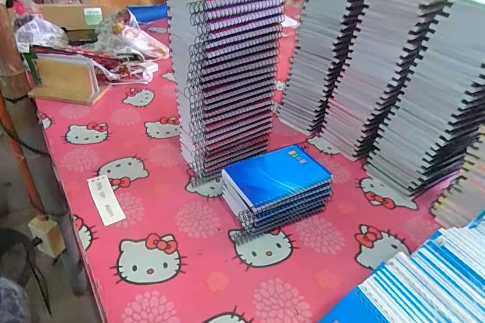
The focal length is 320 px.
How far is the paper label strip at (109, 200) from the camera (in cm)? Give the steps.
Endpoints: (95, 176), (115, 222)
True size: about 7.9 cm
Size in pixels = sqrt((115 - 95)^2 + (222 - 176)^2) = 50 px
Depth = focal length * true size / size in pixels = 320 * 7.9 / 50 = 50.6 cm
